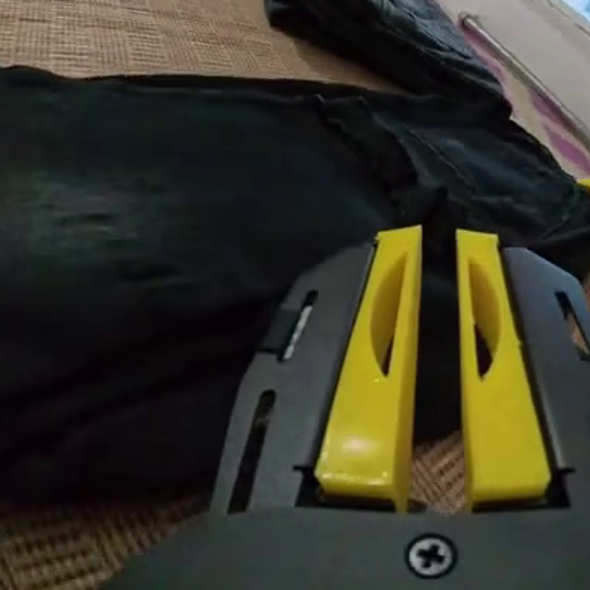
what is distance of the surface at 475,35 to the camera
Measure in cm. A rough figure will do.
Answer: 112 centimeters
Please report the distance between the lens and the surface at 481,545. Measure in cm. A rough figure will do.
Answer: 5 centimeters
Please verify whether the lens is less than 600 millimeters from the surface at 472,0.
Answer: no
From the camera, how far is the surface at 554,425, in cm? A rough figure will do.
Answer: 6 centimeters
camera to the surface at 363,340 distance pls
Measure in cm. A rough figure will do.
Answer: 9 centimeters
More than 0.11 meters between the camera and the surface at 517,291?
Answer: no
